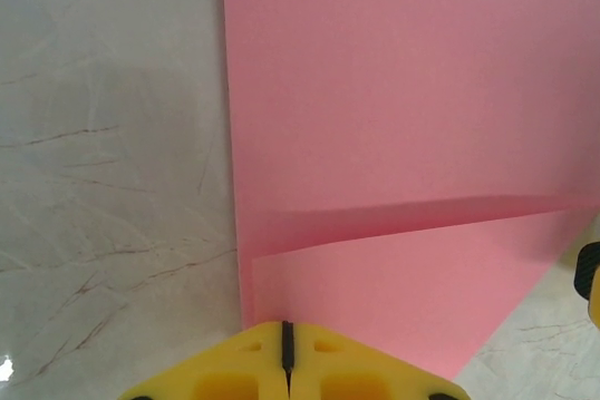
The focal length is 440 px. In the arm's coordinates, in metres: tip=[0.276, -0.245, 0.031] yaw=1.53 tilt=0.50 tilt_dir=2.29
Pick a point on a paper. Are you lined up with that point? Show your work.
Paper: pixel (417, 56)
Where the gripper would land: (269, 324)
Error right in the image: about 0.039 m
Error up in the image: about 0.065 m
Image right, in the arm's axes = (cos(yaw), sin(yaw)) = (cos(1.53), sin(1.53)) = (0.041, 0.999)
Image up, in the arm's axes = (-sin(yaw), cos(yaw)) = (-0.999, 0.041)
Move = error right * image right + error up * image up = 0.039 * (0.041, 0.999) + 0.065 * (-0.999, 0.041) = (-0.063, 0.042) m
New position = tip + move = (0.276, -0.245) + (-0.063, 0.042) = (0.213, -0.203) m
Distance to move = sqrt((-0.063)^2 + 0.042^2) = 0.076 m
Lined up (within 0.02 m)? 0.076 >= 0.02, so no
